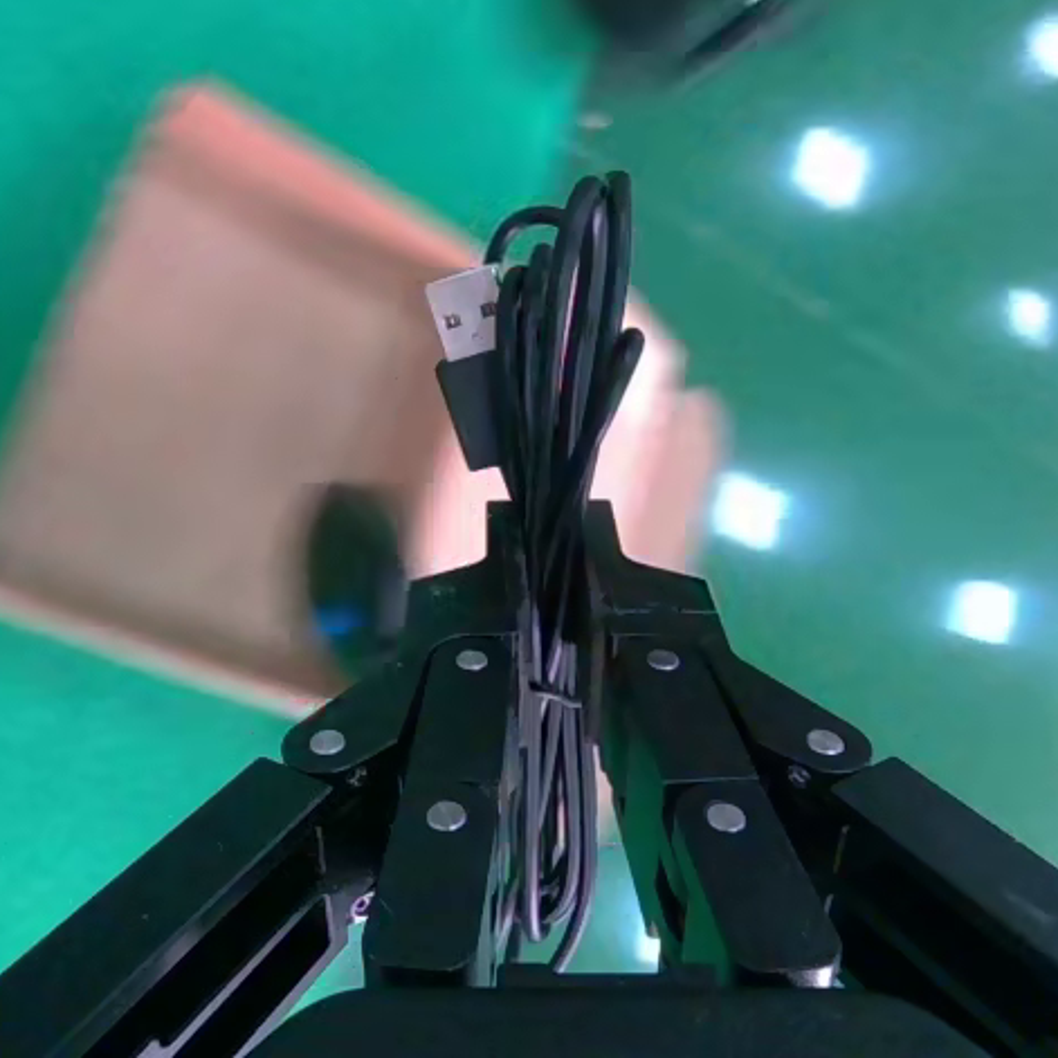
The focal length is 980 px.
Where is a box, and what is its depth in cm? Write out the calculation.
Position in the image: (210, 472)
Edge pixels: (166, 670), (377, 186)
Size in the image = √((377 - 166)² + (670 - 186)²) = 528 px
True size ≈ 24.3 cm
Distance = focal length · true size / size in the image = 980 · 24.3 / 528 = 45.1 cm
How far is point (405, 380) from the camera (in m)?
0.500
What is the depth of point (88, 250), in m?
0.420
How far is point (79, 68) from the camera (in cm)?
41.7
